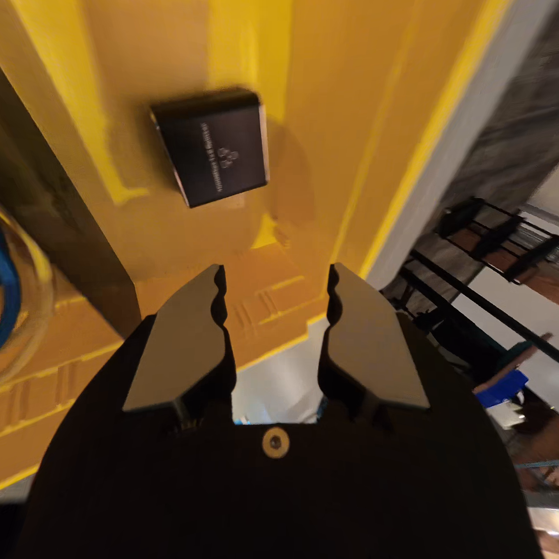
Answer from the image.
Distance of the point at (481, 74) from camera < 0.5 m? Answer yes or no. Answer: Yes.
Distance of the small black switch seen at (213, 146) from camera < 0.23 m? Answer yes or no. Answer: Yes.
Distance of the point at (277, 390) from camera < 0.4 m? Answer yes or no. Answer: No.
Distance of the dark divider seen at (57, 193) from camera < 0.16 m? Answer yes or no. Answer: Yes.
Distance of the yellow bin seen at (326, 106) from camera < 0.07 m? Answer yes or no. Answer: No.
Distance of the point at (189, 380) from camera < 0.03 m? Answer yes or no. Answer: No.
